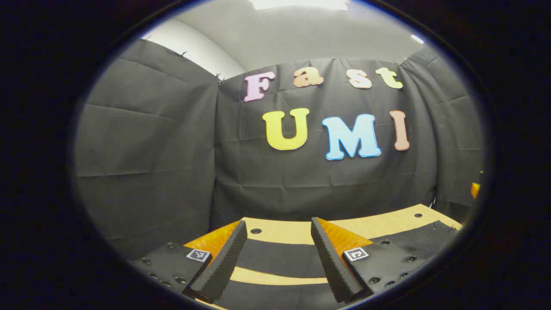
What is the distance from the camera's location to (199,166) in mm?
1194

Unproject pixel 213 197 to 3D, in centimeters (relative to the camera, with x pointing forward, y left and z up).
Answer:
(129.3, 70.2, -46.9)

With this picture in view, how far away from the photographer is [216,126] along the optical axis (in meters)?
1.42

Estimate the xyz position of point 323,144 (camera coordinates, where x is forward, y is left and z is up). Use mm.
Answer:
(911, -302, 110)

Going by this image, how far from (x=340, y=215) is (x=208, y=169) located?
1.30 metres

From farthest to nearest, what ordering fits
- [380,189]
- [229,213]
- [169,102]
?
[229,213]
[169,102]
[380,189]

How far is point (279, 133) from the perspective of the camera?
1052mm

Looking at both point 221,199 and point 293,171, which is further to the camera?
point 221,199

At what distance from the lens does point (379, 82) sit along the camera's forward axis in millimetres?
729

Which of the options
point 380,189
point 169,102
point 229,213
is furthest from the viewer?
point 229,213

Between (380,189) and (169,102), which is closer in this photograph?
(380,189)

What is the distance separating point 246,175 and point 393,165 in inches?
45.85

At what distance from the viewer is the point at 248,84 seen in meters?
1.27

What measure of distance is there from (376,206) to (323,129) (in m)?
0.73

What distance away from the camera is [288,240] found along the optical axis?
558 millimetres

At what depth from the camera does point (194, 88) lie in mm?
1171

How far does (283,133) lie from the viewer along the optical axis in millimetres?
1041

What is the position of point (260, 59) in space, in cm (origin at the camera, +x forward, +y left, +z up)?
(226.1, 41.4, 249.7)

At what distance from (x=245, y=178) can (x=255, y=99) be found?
0.86 metres

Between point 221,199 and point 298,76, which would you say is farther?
point 221,199

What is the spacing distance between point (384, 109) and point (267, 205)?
4.075 feet

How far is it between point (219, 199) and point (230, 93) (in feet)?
4.48

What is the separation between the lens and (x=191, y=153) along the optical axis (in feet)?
3.68
